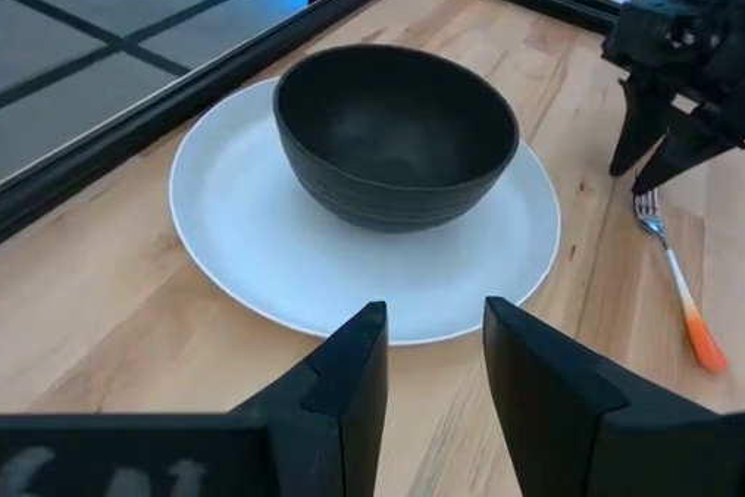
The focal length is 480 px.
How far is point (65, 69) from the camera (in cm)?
164.6
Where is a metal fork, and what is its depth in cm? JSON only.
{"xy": [710, 356], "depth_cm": 29.4}
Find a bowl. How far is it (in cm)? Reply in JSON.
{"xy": [400, 127], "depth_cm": 33.8}
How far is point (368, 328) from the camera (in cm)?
8.9
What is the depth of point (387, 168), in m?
0.336
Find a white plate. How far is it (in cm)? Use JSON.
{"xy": [301, 266], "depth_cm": 28.6}
